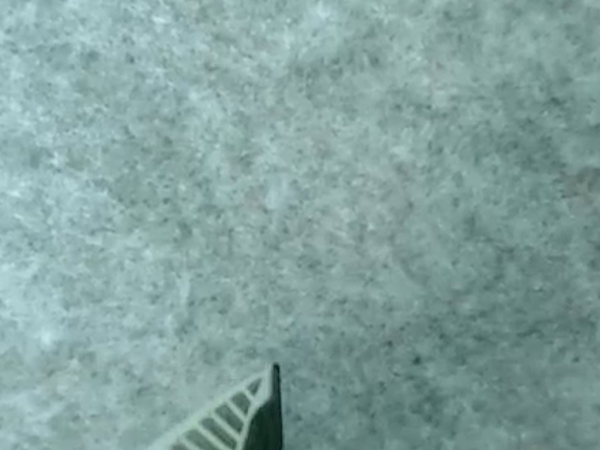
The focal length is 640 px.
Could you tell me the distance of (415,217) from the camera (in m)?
0.13

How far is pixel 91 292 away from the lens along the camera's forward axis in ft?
0.43

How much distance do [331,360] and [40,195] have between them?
0.07 m

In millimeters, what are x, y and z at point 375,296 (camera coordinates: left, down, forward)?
(-16, 15, 135)

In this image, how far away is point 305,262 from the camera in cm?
13.3

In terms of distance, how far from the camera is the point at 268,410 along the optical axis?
10.9 centimetres

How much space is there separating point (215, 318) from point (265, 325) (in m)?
0.01

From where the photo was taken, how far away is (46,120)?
0.13 metres

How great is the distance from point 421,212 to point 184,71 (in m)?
0.06

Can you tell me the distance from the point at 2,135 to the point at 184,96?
0.04 metres

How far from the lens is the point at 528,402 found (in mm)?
139

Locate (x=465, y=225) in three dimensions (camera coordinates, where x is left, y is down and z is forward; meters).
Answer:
(-0.035, 0.000, 0.136)

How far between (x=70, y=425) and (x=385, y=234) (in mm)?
74

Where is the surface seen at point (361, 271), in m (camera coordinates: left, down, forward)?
(-0.013, 0.010, 0.134)

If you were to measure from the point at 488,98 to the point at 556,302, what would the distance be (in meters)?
0.05

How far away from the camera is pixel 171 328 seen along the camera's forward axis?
132 mm

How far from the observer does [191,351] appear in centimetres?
13.2

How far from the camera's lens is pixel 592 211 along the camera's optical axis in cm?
13.8
